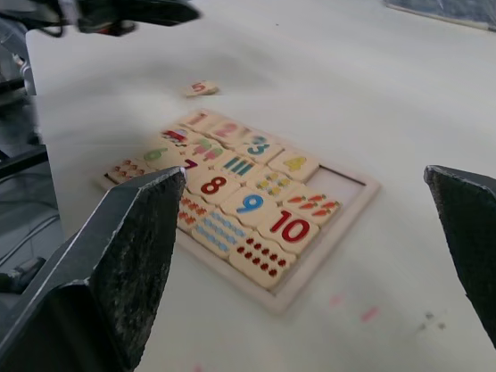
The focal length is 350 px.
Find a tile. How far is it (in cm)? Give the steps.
Location: (259, 258)
Edges: (248, 277), (273, 242)
Size in the image = sqrt((273 - 248)^2 + (277 - 242)^2) = 43 px
Physical size: about 2.7 cm
Depth = focal length * physical size / size in the image = 350 * 2.7 / 43 = 22.0 cm
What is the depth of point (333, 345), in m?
0.178
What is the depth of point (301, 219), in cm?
24.1
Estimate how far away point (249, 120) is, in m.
0.352
